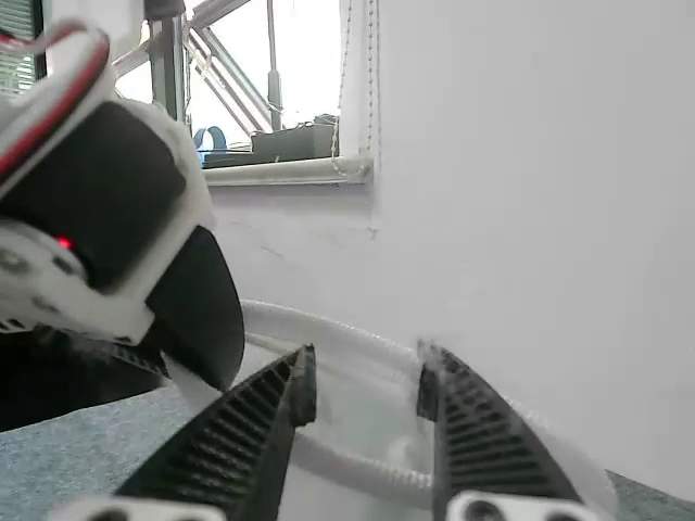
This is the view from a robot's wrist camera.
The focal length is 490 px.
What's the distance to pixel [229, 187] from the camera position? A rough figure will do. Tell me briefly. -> From the viewpoint of this photo, pixel [229, 187] is 0.84m away.
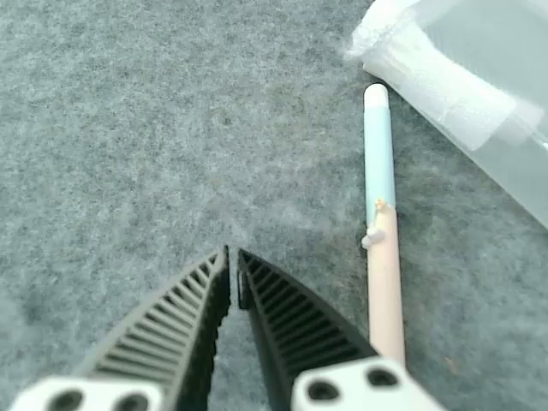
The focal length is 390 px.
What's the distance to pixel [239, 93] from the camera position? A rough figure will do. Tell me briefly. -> From the viewpoint of this photo, pixel [239, 93] is 0.19m away.
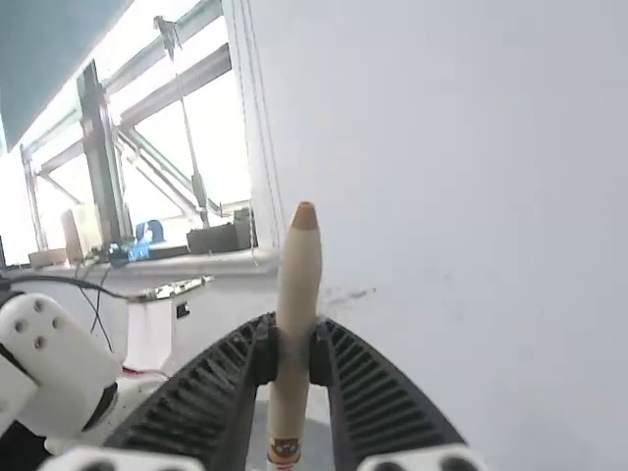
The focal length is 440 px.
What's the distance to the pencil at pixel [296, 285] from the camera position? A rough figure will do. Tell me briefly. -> From the viewpoint of this photo, the pencil at pixel [296, 285] is 0.12m away.
